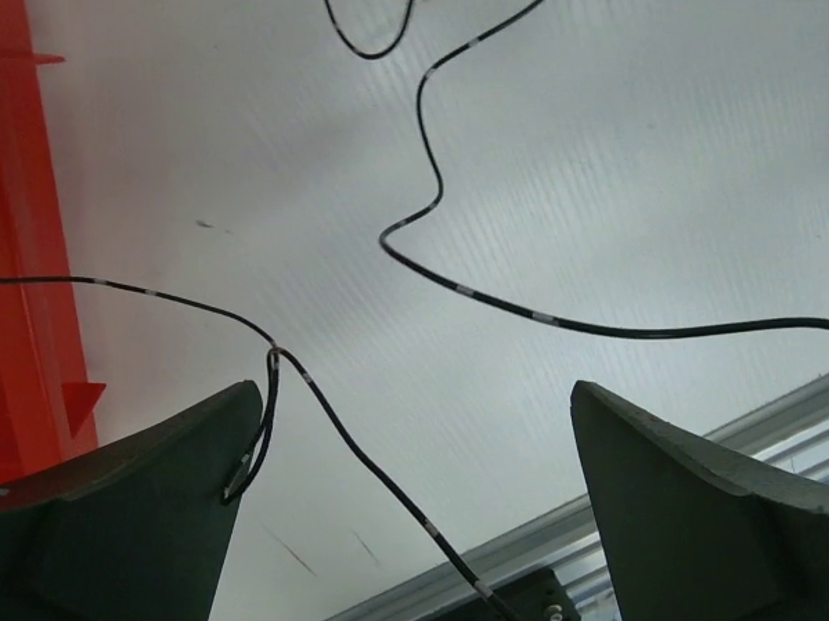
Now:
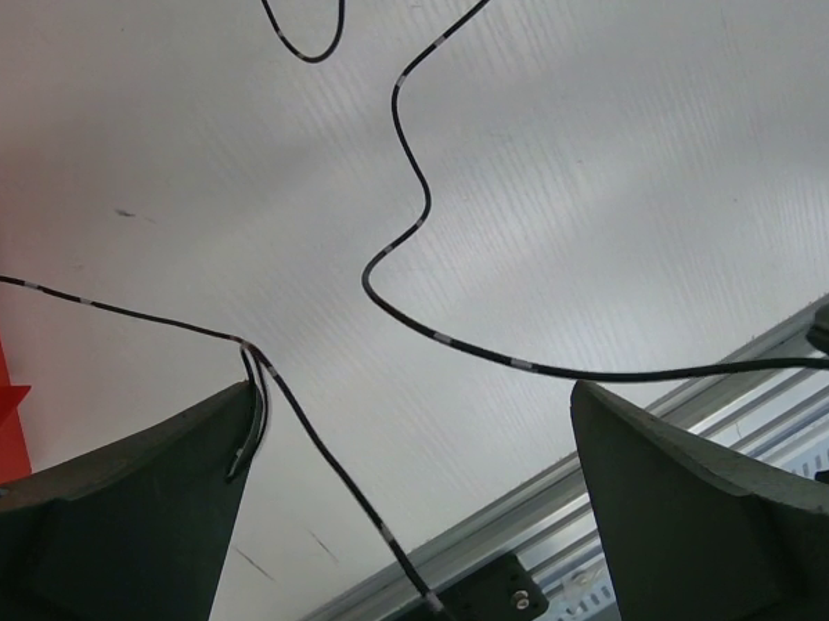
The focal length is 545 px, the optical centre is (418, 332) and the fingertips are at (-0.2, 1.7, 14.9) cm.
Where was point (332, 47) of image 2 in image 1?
[394, 44]
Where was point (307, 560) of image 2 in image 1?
[348, 558]
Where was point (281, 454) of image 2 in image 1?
[320, 452]
